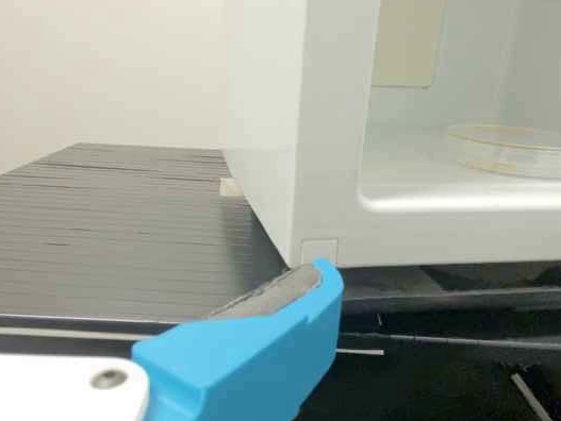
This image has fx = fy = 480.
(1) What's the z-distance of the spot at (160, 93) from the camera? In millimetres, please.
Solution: 988
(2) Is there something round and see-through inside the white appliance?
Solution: Yes, a round, clear glass dish or plate sits inside it.
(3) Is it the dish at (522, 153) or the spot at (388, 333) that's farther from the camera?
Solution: dish at (522, 153)
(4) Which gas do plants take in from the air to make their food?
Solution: Carbon dioxide
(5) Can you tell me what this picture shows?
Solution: A blue gripper finger reaches towards the lower corner of an open white appliance that looks like a microwave, standing on a dark surface.
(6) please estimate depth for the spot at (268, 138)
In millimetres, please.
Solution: 278
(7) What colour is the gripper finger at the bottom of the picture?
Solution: The gripper finger is bright blue with a grey pad.
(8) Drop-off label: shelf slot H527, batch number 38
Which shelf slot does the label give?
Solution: Slot H527
